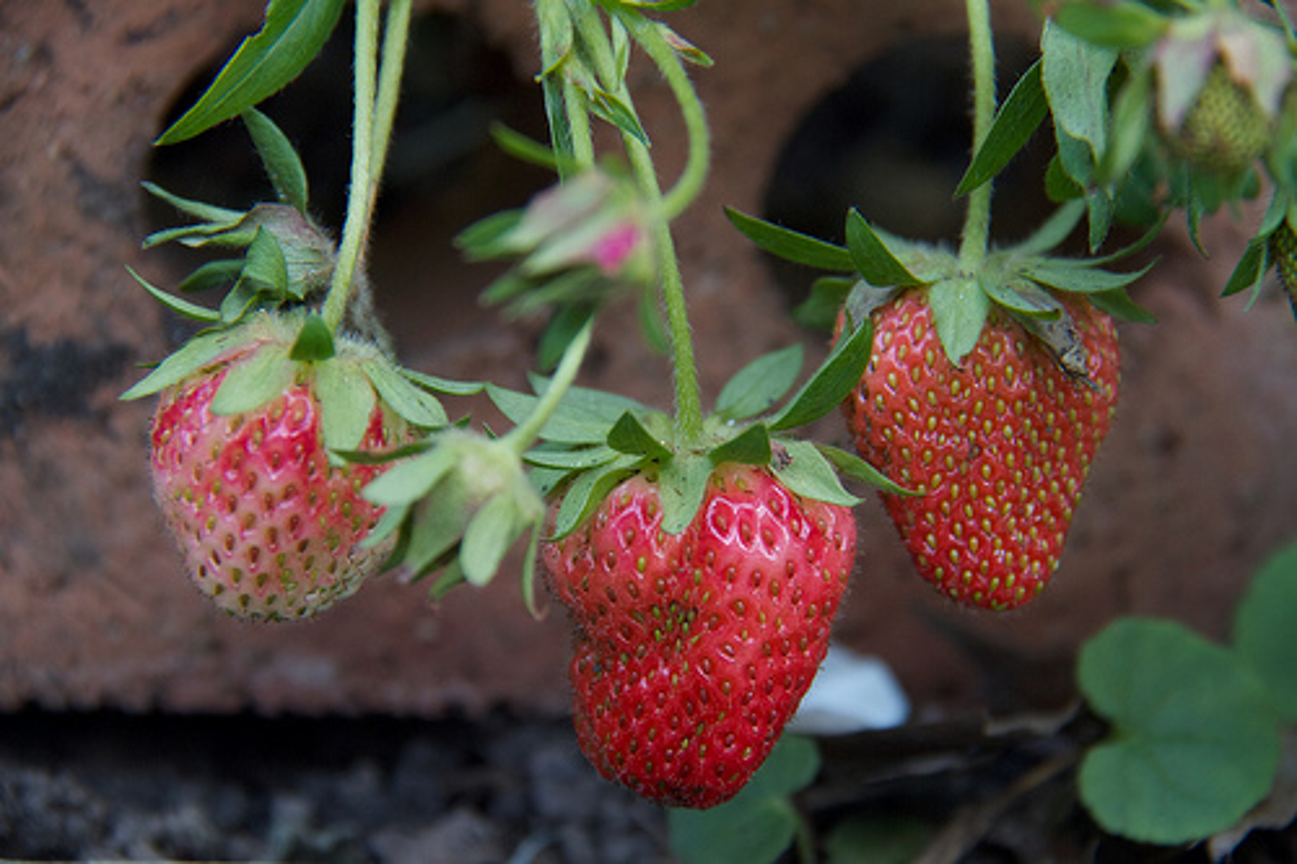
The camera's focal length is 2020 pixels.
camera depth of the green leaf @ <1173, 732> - 253 millimeters
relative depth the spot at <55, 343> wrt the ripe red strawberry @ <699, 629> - 43 millimeters
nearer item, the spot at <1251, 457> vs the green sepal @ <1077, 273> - the green sepal @ <1077, 273>
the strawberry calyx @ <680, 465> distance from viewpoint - 203 millimeters
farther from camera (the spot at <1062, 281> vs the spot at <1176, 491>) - the spot at <1176, 491>
